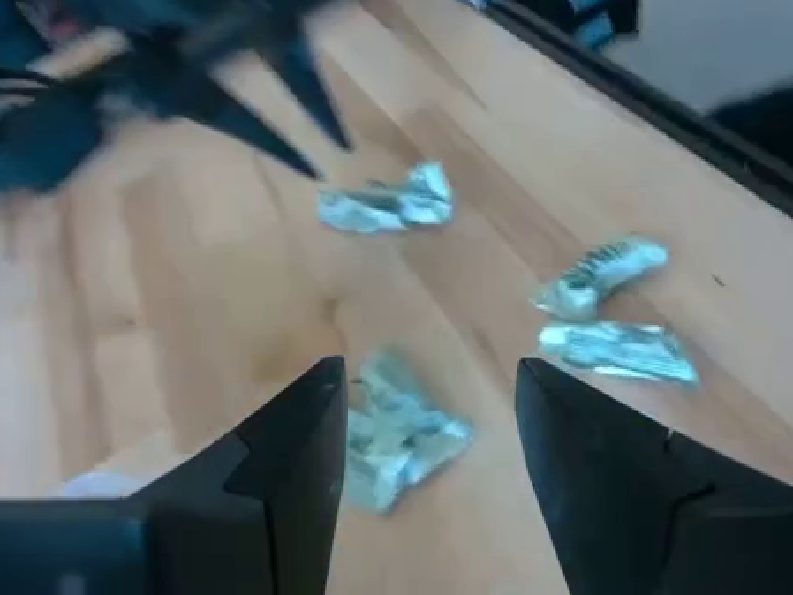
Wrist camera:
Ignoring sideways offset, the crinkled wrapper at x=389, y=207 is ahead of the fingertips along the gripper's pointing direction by 18.5 centimeters.
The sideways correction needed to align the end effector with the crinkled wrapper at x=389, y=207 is 0.7 centimeters to the left.
